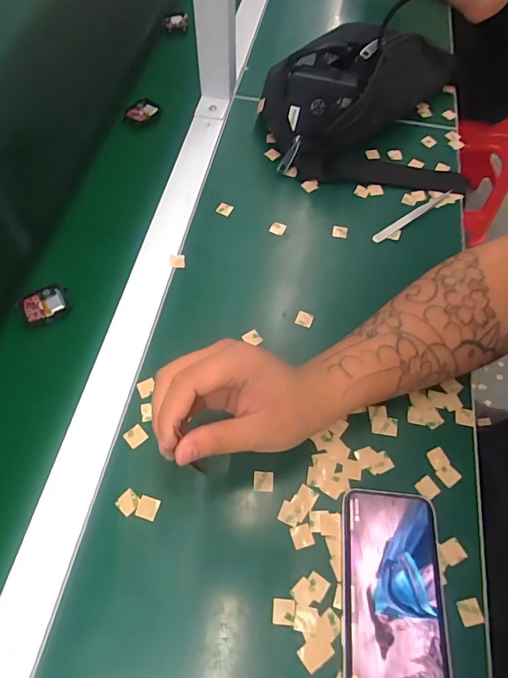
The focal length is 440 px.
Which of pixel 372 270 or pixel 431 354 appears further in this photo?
pixel 372 270

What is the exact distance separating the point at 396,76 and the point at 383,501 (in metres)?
0.48

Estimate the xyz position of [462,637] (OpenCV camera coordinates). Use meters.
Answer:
(0.147, 0.210, 0.307)

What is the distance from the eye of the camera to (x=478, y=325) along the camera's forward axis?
1.152ft

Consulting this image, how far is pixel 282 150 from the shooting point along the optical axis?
1.757 ft

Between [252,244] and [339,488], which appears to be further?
[252,244]

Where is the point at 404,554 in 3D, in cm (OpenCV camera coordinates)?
(11.1, 15.9, 32.3)

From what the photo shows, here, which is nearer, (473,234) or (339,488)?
(339,488)

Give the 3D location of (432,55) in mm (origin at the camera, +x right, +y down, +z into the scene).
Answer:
(234, -372, 572)

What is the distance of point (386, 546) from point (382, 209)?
1.181 ft

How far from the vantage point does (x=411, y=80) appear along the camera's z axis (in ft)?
1.83

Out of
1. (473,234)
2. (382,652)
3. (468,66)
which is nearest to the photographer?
(382,652)

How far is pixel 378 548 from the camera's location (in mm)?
323

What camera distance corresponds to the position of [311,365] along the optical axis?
331 mm

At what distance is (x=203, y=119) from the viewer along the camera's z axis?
0.57 meters

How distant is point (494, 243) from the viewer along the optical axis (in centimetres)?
38.7

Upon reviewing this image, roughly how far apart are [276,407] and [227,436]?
3.8 cm

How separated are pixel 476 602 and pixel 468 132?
1.18 m

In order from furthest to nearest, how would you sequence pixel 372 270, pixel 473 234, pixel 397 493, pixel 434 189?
pixel 473 234 → pixel 434 189 → pixel 372 270 → pixel 397 493

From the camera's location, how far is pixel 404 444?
370 mm

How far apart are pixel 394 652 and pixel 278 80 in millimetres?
564

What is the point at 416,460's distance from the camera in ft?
1.20

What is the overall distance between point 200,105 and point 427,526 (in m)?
0.55
